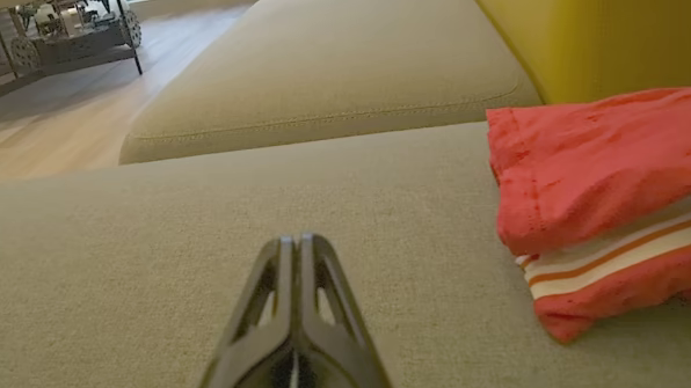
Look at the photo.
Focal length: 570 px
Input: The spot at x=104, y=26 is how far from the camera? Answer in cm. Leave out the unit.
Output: 294
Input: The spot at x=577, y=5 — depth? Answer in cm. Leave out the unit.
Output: 63
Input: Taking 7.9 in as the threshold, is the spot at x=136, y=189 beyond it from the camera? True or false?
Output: True
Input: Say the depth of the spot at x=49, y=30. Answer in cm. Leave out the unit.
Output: 294
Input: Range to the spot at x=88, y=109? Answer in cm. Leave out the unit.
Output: 212
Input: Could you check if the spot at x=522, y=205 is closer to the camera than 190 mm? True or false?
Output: False
